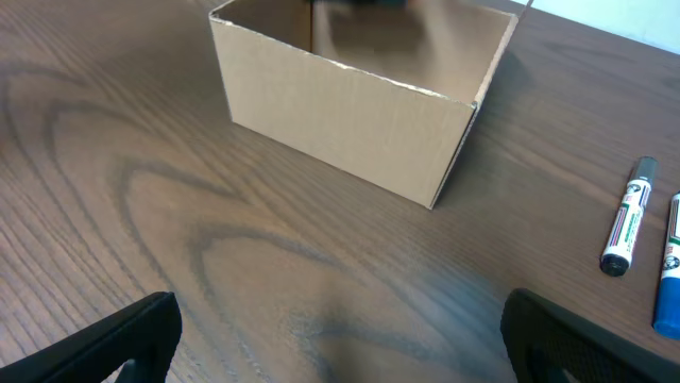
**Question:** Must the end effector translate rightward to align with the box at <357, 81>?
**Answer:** Yes

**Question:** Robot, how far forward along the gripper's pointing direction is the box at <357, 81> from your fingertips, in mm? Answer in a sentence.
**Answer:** The forward distance from the fingertips along the tool axis to the box at <357, 81> is 161 mm.

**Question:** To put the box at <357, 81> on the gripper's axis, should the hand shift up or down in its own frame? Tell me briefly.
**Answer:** Go up.

